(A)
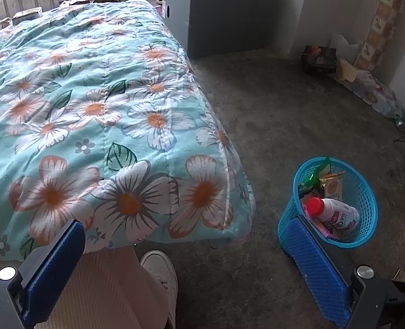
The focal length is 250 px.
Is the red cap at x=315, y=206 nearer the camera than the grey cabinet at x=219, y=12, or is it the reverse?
The red cap.
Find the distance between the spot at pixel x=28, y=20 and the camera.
About 416 mm.
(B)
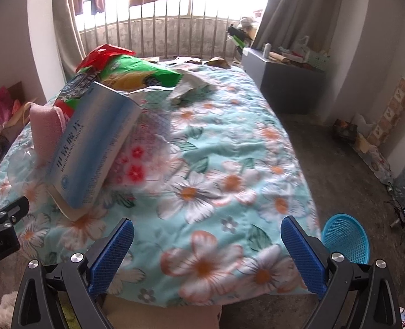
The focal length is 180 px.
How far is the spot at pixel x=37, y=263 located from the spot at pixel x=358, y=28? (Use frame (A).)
About 2072 mm.
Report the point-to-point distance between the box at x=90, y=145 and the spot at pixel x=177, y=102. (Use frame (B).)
About 202 mm.
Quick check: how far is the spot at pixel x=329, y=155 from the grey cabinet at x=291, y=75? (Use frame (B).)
About 615 mm.
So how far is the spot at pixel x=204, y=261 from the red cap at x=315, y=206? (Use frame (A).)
About 330 mm.
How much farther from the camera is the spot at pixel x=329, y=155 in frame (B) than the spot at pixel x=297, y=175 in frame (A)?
464 mm.
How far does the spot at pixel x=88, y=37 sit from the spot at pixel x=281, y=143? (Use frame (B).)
About 2644 mm.
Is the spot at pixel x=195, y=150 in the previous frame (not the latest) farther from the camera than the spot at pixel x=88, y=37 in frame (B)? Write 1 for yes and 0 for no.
0
